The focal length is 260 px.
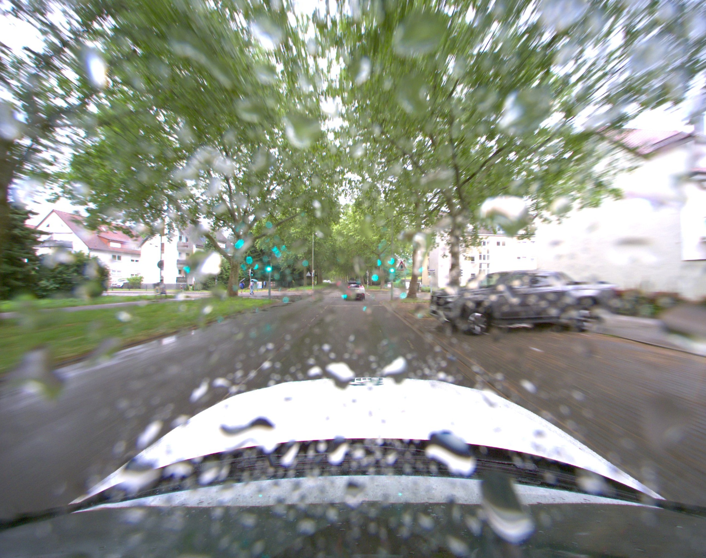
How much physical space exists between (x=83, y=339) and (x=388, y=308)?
11778 mm

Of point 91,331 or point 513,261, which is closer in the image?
point 91,331

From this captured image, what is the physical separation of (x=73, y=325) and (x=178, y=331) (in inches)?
113

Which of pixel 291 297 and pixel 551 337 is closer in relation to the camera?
pixel 551 337

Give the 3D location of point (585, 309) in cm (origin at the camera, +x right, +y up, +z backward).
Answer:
(650, -90, -755)

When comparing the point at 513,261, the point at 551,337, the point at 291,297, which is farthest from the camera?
the point at 513,261

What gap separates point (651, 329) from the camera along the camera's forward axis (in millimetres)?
7342

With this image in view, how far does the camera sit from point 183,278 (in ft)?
141

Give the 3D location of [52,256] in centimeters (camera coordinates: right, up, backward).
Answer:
(-2451, 166, -2117)

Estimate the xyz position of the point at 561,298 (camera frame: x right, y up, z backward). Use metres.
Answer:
(5.79, -0.59, -7.52)

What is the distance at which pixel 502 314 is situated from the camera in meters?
7.35

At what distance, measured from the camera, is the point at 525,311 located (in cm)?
741

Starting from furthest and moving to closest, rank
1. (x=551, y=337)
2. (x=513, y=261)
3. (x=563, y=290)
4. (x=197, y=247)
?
(x=513, y=261), (x=197, y=247), (x=563, y=290), (x=551, y=337)

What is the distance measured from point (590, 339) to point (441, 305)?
3591 millimetres

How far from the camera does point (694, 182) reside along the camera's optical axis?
14.0 metres

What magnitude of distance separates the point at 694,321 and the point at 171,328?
55.4ft

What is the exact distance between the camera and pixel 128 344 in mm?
6532

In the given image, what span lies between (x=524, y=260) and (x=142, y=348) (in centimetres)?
5384

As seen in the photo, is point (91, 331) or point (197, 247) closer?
point (91, 331)

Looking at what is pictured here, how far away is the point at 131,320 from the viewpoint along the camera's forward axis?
9.09 m

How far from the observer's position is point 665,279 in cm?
1468

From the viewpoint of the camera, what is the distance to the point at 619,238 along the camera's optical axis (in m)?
17.0

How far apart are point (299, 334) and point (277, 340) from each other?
82 centimetres
